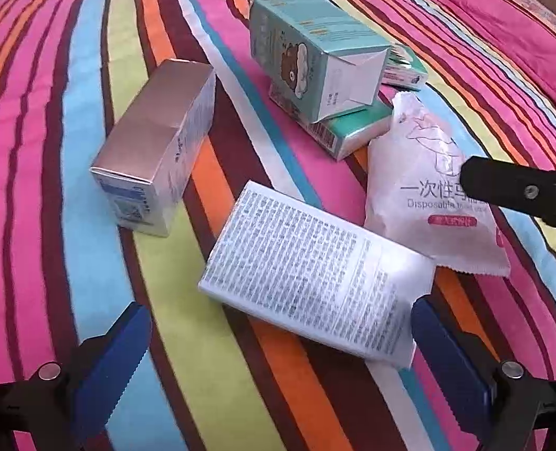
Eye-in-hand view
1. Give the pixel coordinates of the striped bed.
x=18, y=139
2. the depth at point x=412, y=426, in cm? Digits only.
12.0
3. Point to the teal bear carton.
x=315, y=53
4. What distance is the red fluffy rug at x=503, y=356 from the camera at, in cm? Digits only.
not visible
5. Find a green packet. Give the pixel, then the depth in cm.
x=352, y=134, 17.6 centimetres
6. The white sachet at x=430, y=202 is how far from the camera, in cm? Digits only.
14.4
